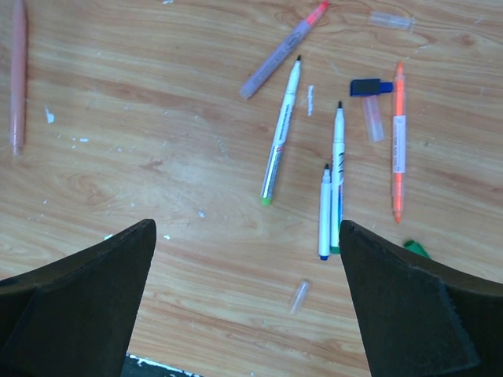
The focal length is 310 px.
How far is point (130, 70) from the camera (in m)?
0.28
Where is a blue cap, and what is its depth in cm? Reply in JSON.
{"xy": [362, 86], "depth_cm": 25.4}
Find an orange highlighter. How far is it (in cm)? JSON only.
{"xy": [398, 119], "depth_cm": 25.7}
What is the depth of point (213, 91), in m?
0.28
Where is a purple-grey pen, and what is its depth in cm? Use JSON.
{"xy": [257, 78], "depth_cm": 26.4}
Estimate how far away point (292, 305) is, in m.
0.29
